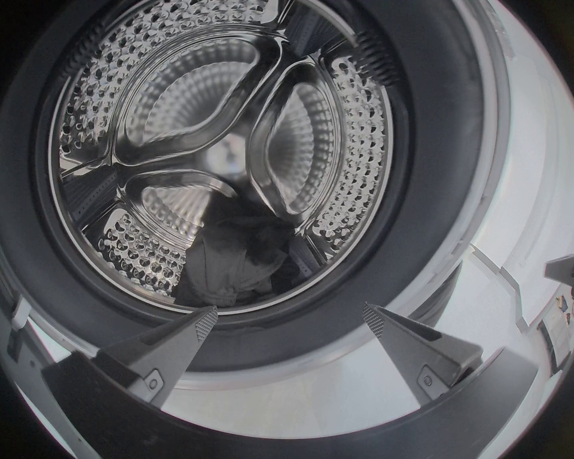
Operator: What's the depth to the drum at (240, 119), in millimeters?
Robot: around 230 millimeters
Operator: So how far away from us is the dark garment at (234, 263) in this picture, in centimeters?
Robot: around 21.5 centimeters
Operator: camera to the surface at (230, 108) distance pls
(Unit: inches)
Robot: around 8.5 inches
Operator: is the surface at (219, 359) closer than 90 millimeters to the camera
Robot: no
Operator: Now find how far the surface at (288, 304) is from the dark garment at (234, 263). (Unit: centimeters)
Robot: around 9.7 centimeters
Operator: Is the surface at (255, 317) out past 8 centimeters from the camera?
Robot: yes
